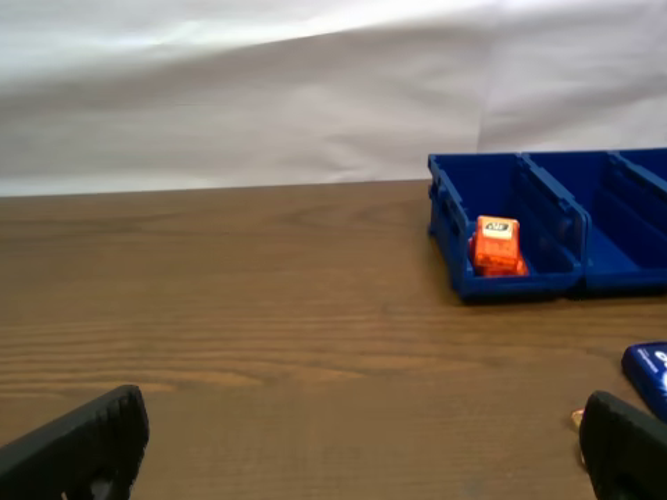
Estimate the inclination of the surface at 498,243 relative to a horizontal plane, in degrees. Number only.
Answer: 27
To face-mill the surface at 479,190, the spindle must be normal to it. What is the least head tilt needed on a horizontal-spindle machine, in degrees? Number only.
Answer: 0
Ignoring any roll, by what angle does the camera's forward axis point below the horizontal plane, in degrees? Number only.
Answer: 32
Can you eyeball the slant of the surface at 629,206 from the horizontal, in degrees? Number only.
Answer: 90
